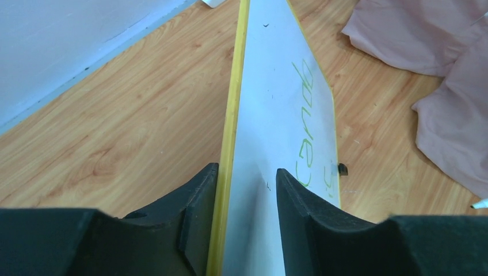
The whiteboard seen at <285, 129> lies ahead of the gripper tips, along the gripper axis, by 64 millimetres.
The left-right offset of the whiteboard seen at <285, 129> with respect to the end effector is 32 millimetres to the right.
